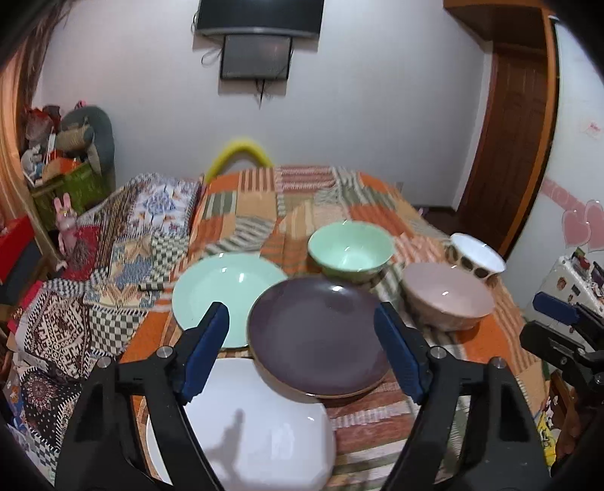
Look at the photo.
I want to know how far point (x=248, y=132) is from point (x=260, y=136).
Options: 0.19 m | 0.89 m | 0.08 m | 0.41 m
0.08 m
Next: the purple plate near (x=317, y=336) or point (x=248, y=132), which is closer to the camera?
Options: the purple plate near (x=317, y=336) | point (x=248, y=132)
the purple plate near (x=317, y=336)
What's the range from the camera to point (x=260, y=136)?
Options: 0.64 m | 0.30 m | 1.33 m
1.33 m
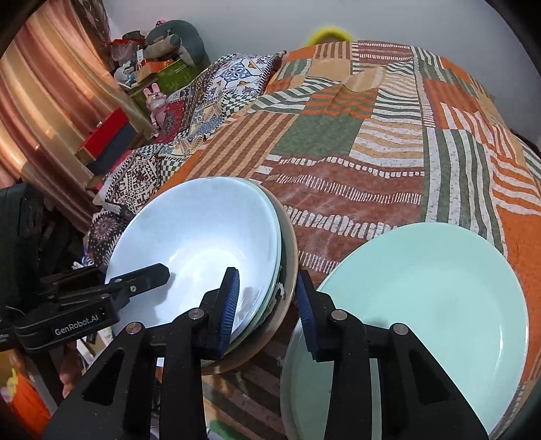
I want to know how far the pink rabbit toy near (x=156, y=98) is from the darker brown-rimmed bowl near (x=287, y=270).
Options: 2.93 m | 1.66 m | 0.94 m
0.94 m
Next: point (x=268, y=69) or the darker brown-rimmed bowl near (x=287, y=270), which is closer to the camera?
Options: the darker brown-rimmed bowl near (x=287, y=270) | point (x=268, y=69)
the darker brown-rimmed bowl near (x=287, y=270)
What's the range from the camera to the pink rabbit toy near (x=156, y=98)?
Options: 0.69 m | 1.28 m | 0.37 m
0.69 m
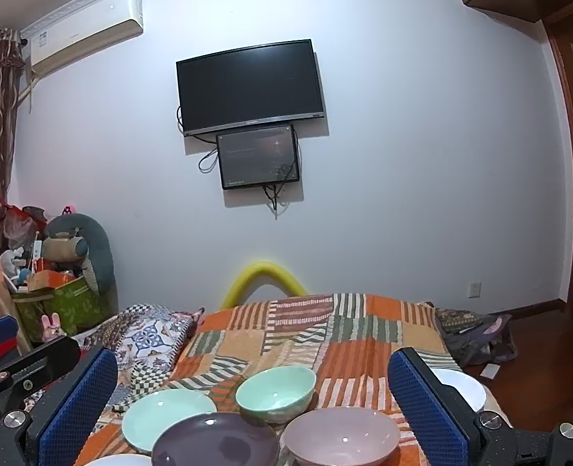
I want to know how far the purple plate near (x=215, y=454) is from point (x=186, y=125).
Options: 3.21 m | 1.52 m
1.52 m
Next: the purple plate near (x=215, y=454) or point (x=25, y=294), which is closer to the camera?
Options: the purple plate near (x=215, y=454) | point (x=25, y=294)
the purple plate near (x=215, y=454)
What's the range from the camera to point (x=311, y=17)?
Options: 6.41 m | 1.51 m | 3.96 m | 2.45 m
1.51 m
